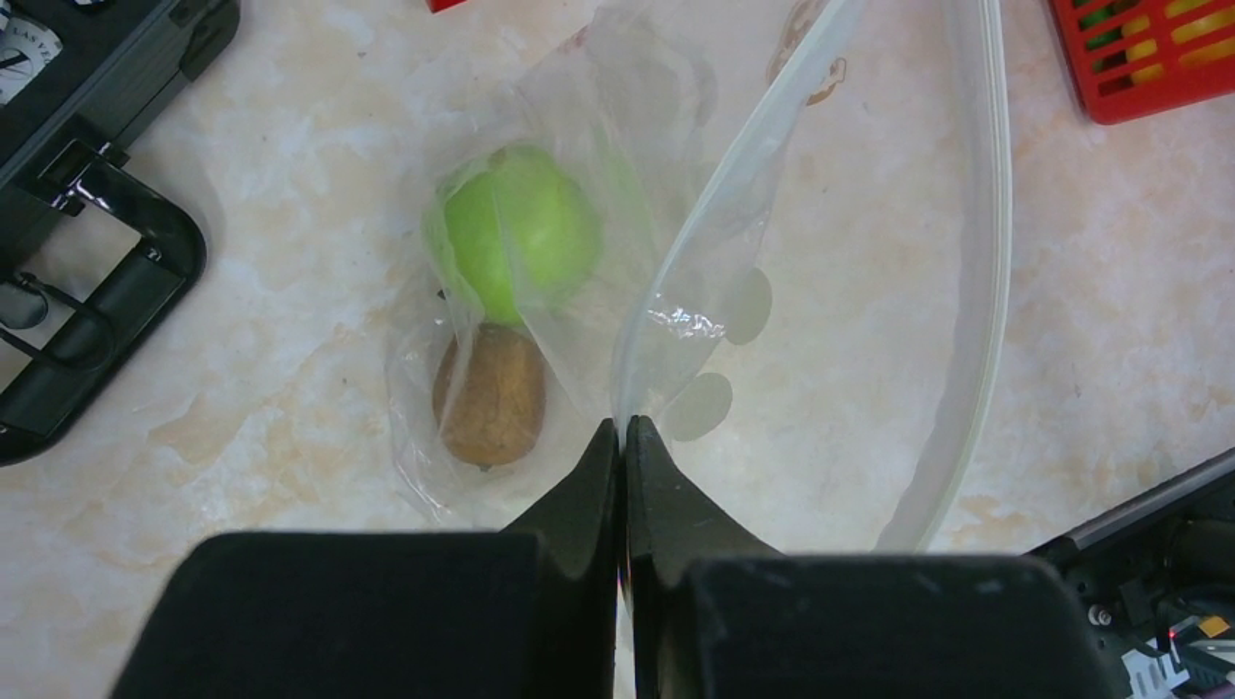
The camera is separated from the green round fruit near (511, 203) by 10.9 inches.
From where the picture was taken, the brown kiwi near (491, 425) is about 11.5 inches away.
The breadth of the brown kiwi near (491, 425) is about 2.2 inches.
